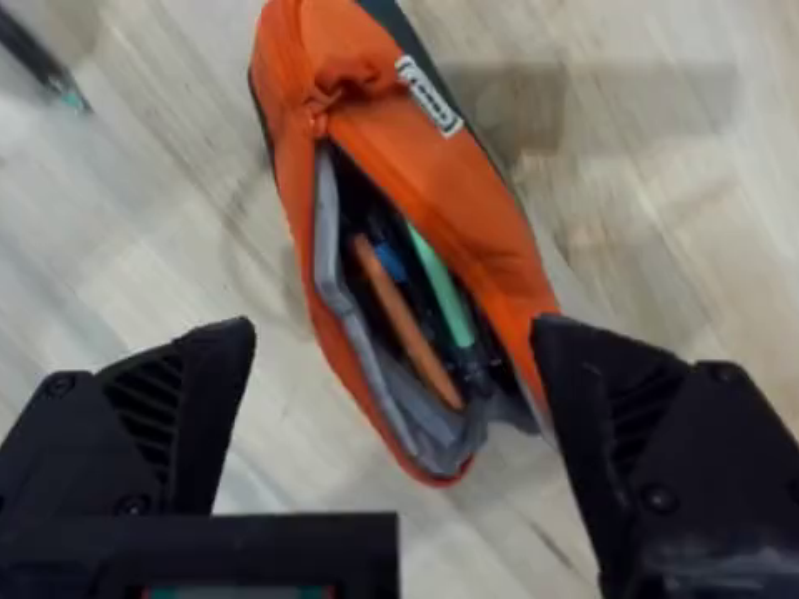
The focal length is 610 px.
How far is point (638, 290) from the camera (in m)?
0.323
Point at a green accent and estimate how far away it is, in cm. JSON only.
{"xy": [453, 310], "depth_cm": 29.3}
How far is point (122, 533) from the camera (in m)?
0.097
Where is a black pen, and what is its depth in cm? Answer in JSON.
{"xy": [27, 52], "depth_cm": 28.7}
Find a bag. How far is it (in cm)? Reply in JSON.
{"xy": [426, 290], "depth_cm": 29.3}
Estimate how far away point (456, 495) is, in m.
0.374
